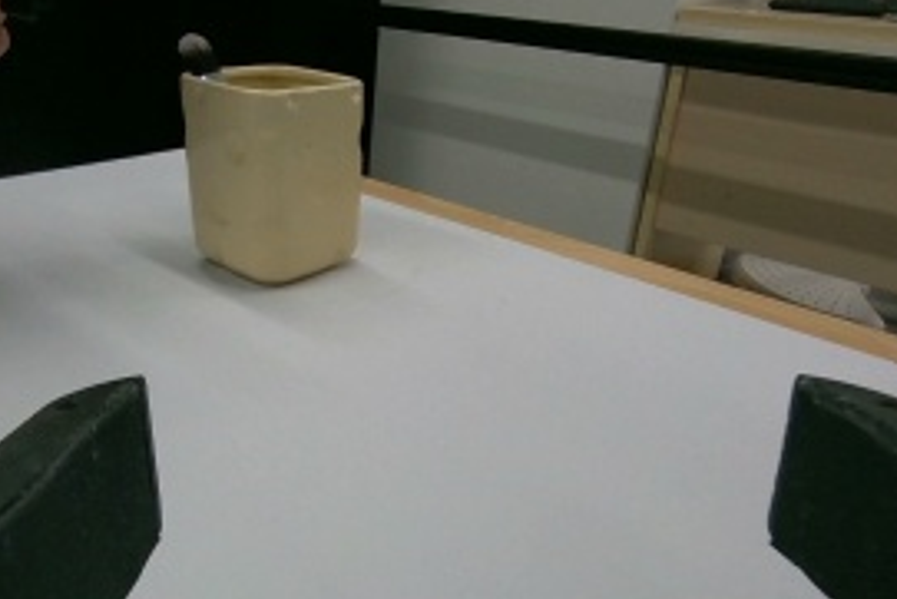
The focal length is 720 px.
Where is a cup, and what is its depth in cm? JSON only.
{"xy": [273, 117], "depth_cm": 36.8}
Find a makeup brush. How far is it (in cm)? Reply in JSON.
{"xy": [196, 54], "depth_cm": 40.4}
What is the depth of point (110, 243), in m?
0.468
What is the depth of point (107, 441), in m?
0.081
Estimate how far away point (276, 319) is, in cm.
38.5
